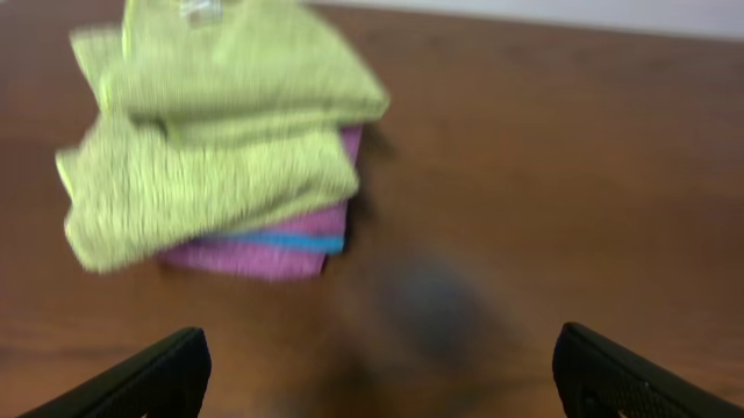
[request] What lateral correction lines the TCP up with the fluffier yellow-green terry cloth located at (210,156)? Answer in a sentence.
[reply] My estimate is 96mm to the left.
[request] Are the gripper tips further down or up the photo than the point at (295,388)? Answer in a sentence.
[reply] The gripper tips are further up in the photo.
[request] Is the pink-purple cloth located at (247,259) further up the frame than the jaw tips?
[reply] Yes.
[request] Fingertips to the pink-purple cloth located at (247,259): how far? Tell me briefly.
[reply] 205mm from the fingertips.
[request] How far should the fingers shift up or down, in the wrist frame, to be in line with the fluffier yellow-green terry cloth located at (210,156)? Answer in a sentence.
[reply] Jog 3mm up.
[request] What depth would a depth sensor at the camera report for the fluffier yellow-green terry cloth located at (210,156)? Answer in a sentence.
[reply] It's roughly 222mm from the lens.
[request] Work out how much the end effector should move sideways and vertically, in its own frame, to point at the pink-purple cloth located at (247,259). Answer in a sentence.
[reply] The gripper should go 94mm to the left and 83mm down.
